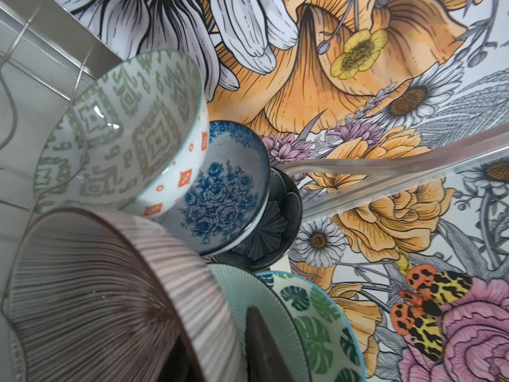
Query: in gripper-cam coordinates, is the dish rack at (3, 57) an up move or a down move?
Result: Up.
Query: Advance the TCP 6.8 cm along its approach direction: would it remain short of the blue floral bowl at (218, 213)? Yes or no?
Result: Yes.
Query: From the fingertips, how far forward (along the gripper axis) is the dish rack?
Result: Roughly 9.6 cm.
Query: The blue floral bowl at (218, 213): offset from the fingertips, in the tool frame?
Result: Left by 0.3 cm; down by 3.0 cm; forward by 12.6 cm.
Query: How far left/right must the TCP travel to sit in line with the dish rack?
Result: Left by 13.1 cm.
